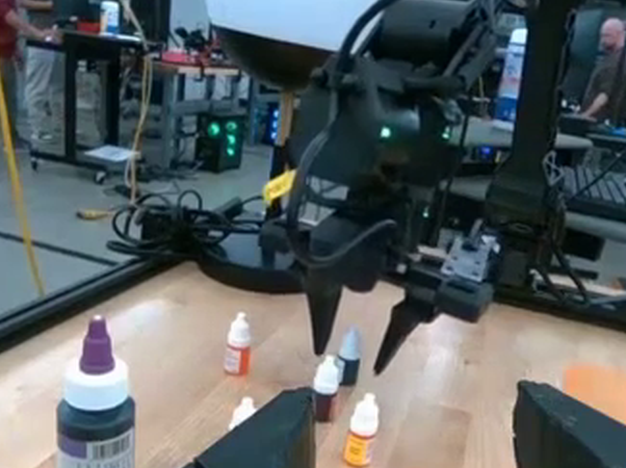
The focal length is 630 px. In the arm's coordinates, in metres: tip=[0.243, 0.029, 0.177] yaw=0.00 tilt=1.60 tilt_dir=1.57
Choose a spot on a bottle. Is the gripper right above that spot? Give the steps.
Bottle: pixel (97, 416)
Where the gripper would land: below the picture
Gap right in the picture ≈ -0.108 m
Gap up in the picture ≈ 0.146 m
Picture right, in the arm's axes = (cos(yaw), sin(yaw)) = (cos(0.00), sin(0.00)) = (1.000, 0.000)
Picture up, in the arm's axes = (-sin(yaw), cos(yaw)) = (0.000, 1.000)
Move = gap right * picture right + gap up * picture up = -0.108 * (1.000, 0.000) + 0.146 * (0.000, 1.000) = (-0.108, 0.146) m
New position = tip + move = (0.243, 0.029) + (-0.108, 0.146) = (0.135, 0.175) m
Length of the move = sqrt((-0.108)^2 + 0.146^2) = 0.182 m
Lined up (within 0.02 m)? 0.182 >= 0.02, so no
